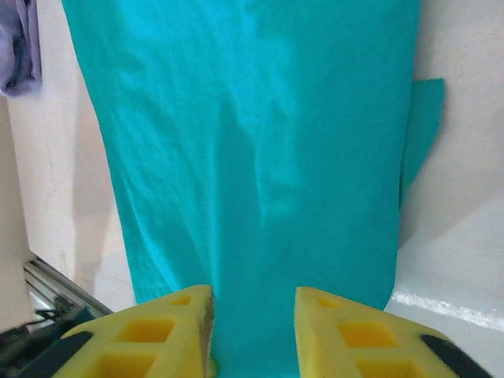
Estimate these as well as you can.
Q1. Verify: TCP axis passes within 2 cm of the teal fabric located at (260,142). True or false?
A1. true

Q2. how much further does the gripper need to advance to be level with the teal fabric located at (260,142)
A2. The teal fabric located at (260,142) is 13.0 cm ahead.

